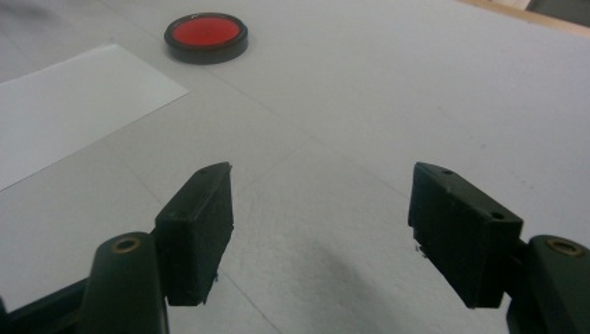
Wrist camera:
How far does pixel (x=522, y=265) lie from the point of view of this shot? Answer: Somewhere near 6.3 cm.
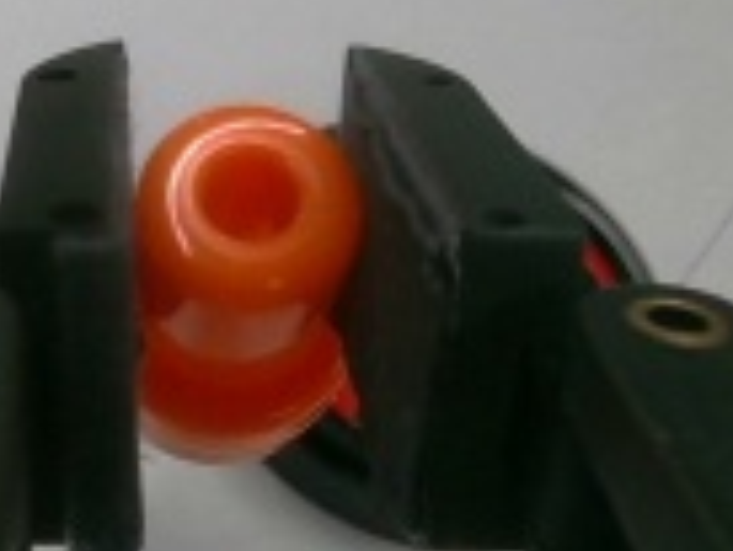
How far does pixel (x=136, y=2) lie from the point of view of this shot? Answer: Somewhere near 20.4 cm.
